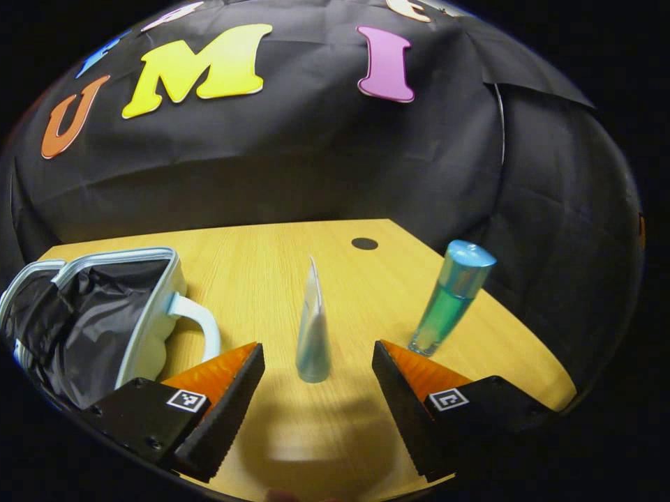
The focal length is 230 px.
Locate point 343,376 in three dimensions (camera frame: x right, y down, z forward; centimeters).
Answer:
(1.0, 13.6, 18.0)

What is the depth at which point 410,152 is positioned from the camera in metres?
0.500

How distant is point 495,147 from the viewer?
1.584 feet

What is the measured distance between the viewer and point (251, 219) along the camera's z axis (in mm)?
485

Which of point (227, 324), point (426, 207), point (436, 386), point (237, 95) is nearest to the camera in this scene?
point (436, 386)

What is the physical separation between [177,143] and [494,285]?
3.176 feet

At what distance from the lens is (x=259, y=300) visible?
27.3cm

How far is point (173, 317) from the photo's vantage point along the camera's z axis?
0.580 feet

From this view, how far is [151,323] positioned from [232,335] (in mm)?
98

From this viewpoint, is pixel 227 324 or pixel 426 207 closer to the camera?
pixel 227 324

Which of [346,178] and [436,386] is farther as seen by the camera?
[346,178]

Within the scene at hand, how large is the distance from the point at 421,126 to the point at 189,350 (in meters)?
0.693

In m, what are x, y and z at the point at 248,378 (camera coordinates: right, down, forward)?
(-0.048, 0.082, 0.099)

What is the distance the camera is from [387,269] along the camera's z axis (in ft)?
1.186

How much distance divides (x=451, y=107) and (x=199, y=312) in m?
0.760

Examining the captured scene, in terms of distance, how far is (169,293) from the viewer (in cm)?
18.3

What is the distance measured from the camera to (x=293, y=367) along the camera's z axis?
7.28 inches

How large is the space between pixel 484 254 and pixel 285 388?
0.205 m

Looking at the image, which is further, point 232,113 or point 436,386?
point 232,113

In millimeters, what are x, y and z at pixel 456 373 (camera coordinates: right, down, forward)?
(65, 73, 87)

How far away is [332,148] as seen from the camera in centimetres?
45.0

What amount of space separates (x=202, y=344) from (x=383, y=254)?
1.107 ft

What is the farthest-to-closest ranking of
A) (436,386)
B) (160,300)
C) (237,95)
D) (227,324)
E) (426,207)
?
(426,207)
(237,95)
(227,324)
(160,300)
(436,386)
